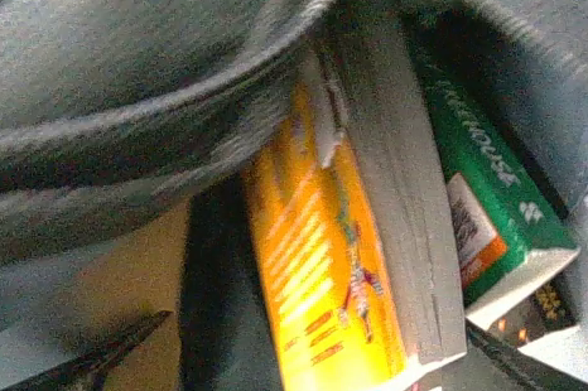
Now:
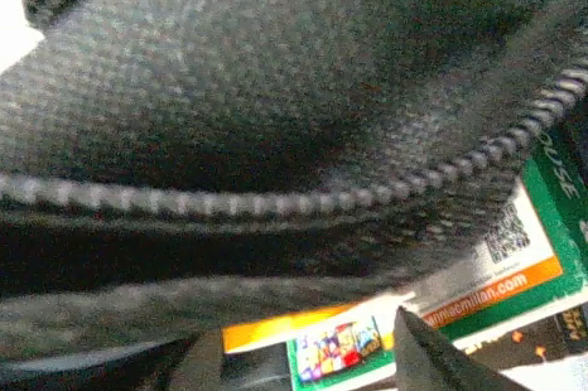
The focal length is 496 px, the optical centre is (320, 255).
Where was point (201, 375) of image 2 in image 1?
on the gripper
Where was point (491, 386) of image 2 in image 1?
on the gripper
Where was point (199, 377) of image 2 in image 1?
on the gripper
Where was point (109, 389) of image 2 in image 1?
on the gripper
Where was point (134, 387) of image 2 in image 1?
on the gripper
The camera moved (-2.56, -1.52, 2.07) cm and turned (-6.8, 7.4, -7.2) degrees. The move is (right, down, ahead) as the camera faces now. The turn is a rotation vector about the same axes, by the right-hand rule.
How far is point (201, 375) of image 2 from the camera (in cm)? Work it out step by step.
Same point in image 1: it moves with the camera, so can't triangulate
Depth ≈ 12.2 cm
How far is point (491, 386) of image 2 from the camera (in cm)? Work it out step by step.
Same point in image 1: it moves with the camera, so can't triangulate
Depth ≈ 9.1 cm
